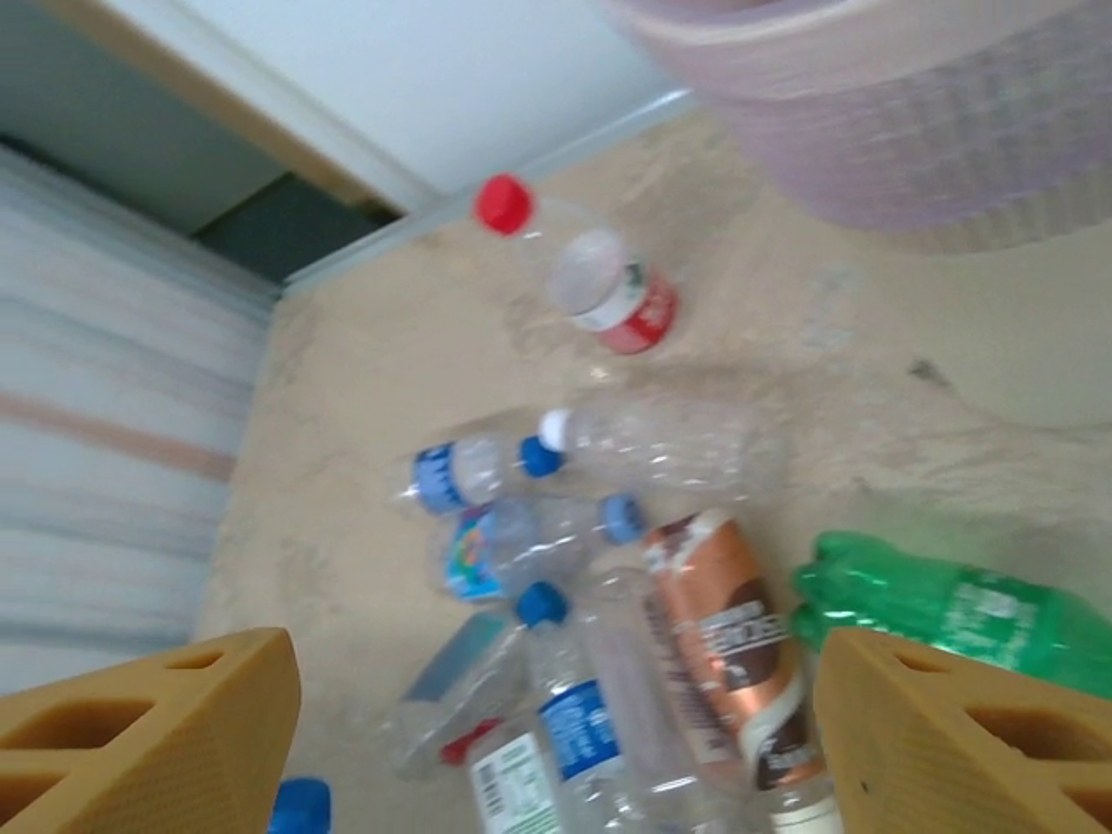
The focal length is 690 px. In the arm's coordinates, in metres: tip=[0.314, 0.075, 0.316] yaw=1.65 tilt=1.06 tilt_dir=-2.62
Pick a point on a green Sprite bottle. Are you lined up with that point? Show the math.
Green Sprite bottle: at (982, 615)
Where the gripper would land if lowered straight down: (956, 714)
Error right in the picture: about 0.027 m
Error up in the picture: about 0.035 m
Picture right, in the arm's axes = (cos(yaw), sin(yaw)) = (cos(1.65), sin(1.65)) = (-0.079, 0.997)
Picture up, in the arm's axes = (-sin(yaw), cos(yaw)) = (-0.997, -0.079)
Move = error right * picture right + error up * picture up = 0.027 * (-0.079, 0.997) + 0.035 * (-0.997, -0.079) = (-0.037, 0.024) m
New position = tip + move = (0.314, 0.075) + (-0.037, 0.024) = (0.277, 0.099) m
Length of the move = sqrt((-0.037)^2 + 0.024^2) = 0.044 m
Lined up (within 0.02 m)? 0.044 >= 0.02, so no
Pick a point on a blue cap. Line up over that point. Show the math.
Blue cap: at (542, 603)
Where the gripper would land if lowered straight down: (956, 714)
Error right in the picture: about -0.213 m
Error up in the picture: about 0.066 m
Picture right, in the arm's axes = (cos(yaw), sin(yaw)) = (cos(1.65), sin(1.65)) = (-0.079, 0.997)
Picture up, in the arm's axes = (-sin(yaw), cos(yaw)) = (-0.997, -0.079)
Move = error right * picture right + error up * picture up = -0.213 * (-0.079, 0.997) + 0.066 * (-0.997, -0.079) = (-0.049, -0.218) m
New position = tip + move = (0.314, 0.075) + (-0.049, -0.218) = (0.265, -0.143) m
Length of the move = sqrt((-0.049)^2 + (-0.218)^2) = 0.223 m
Lined up to begin with (within 0.02 m)? 0.223 >= 0.02, so no
